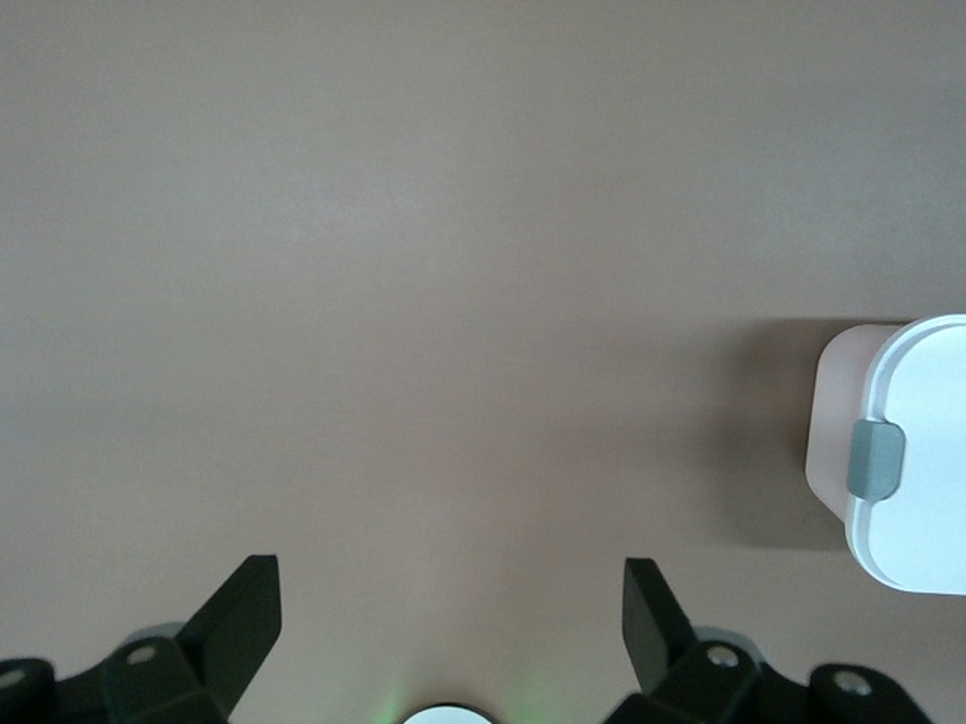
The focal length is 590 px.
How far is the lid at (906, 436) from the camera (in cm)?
50.2
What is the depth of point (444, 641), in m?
0.684
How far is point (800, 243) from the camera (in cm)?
59.3
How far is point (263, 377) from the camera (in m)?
0.640
